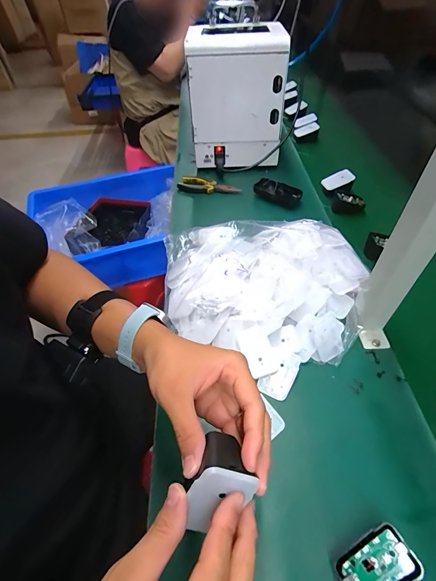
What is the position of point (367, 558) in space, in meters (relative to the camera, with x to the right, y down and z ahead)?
(0.142, 0.254, 0.293)

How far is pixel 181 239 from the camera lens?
2.059 ft

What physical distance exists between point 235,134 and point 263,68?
5.85 inches

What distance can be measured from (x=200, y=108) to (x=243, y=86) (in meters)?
0.109

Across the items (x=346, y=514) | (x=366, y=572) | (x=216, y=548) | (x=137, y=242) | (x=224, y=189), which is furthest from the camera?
(x=137, y=242)

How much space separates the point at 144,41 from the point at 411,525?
1.558 meters

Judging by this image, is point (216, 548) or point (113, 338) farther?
point (113, 338)

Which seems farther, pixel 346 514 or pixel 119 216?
pixel 119 216

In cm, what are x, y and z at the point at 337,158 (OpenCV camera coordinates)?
(36.6, -40.3, 94.0)

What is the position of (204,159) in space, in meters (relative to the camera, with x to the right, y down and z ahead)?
(-0.036, -0.340, 0.799)

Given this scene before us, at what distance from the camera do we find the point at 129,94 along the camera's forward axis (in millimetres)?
1343

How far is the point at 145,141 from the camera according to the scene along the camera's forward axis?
1.445 meters

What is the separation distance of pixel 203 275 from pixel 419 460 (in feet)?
1.221

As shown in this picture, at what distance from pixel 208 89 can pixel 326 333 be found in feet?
1.969

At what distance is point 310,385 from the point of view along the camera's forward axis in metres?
0.430

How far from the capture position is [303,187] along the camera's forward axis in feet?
2.476

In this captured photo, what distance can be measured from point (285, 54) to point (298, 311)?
53.1cm

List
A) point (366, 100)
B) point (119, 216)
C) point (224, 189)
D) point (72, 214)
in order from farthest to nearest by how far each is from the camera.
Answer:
point (366, 100), point (119, 216), point (72, 214), point (224, 189)

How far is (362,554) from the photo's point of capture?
0.295 meters

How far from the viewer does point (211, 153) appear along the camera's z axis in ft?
2.589

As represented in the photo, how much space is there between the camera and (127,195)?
1087mm

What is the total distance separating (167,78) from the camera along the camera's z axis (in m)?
1.242
